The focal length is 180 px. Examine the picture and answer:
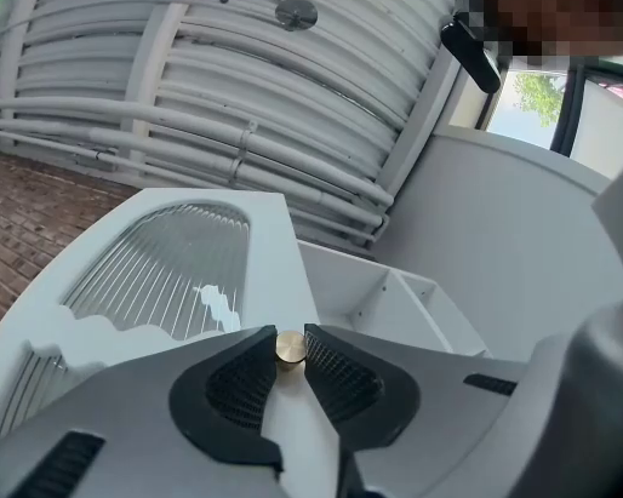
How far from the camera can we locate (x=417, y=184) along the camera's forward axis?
123.9 centimetres

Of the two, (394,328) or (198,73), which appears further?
(198,73)

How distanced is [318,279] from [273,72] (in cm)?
127.3

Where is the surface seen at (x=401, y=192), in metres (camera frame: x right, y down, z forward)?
(0.724, -0.440, 1.360)

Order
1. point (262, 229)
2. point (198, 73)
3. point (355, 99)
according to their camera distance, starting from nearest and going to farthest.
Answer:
point (262, 229)
point (198, 73)
point (355, 99)

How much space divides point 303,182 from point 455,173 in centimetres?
97.8

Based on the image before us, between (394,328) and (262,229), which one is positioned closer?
(262,229)

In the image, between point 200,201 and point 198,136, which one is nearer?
point 200,201

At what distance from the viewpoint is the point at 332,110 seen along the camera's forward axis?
1077mm

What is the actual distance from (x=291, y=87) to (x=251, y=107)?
0.963ft

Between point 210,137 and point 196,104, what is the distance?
0.468 m

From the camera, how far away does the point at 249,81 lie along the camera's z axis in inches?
33.04

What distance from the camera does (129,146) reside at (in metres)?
0.574

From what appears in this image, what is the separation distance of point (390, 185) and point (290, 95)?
0.959 metres

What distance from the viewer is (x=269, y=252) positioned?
19.4 cm

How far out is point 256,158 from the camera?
87.8cm

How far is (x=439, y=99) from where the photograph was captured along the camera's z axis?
3.176ft

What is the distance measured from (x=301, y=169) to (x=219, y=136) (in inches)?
17.37

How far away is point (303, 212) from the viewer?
1.069 m

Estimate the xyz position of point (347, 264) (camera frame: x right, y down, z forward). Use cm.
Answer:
(9.9, 4.4, 50.6)

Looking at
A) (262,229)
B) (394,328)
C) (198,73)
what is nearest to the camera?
(262,229)

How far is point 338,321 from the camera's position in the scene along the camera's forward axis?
2.010 ft

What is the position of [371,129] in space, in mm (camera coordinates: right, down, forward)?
(478, -900, 1214)
